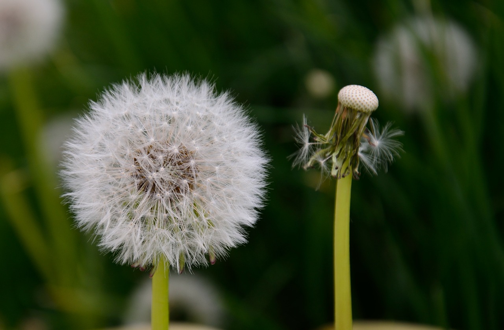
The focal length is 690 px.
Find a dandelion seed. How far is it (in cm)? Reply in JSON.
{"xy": [165, 171], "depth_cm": 15.0}
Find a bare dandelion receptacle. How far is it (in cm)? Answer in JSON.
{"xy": [347, 137], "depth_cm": 14.2}
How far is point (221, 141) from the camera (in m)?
0.16
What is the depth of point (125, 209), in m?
0.15
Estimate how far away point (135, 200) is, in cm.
15.1
